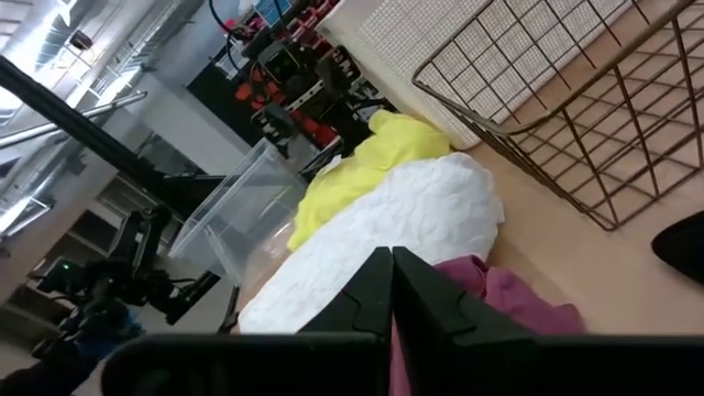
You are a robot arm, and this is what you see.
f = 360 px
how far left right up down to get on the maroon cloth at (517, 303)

Right by 7.6 cm and down by 6.0 cm.

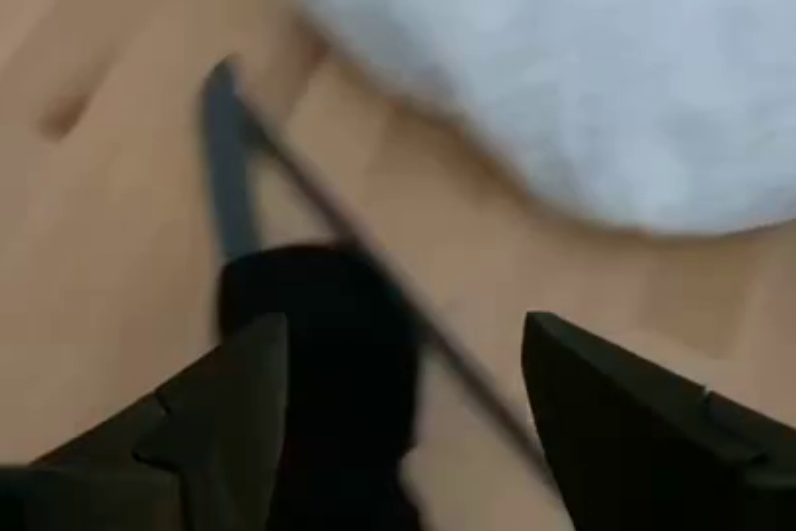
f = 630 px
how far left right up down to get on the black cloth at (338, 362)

Left by 1.1 cm and down by 9.4 cm.

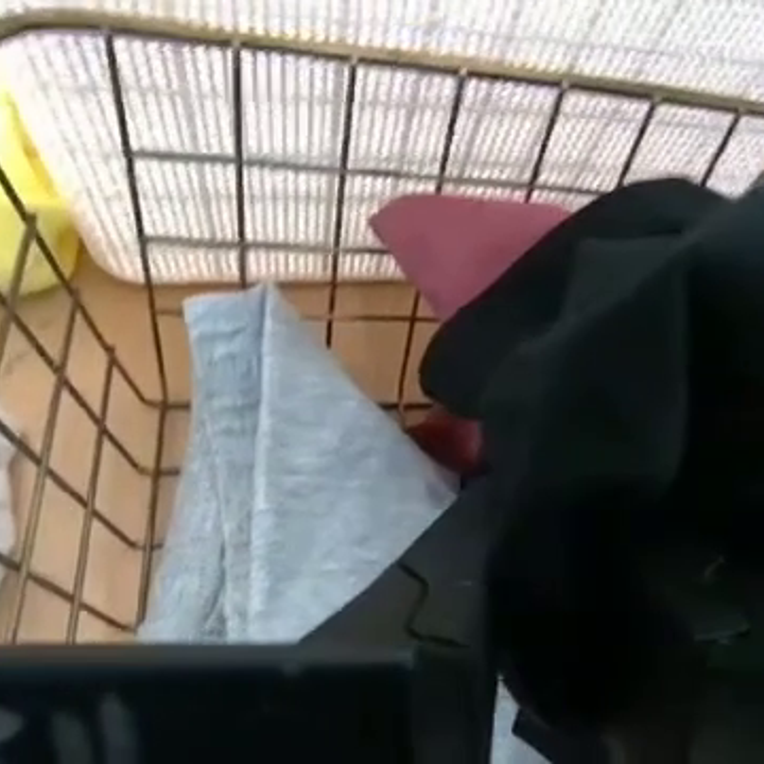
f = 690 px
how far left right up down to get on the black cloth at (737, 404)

Right by 2.2 cm and up by 2.5 cm.

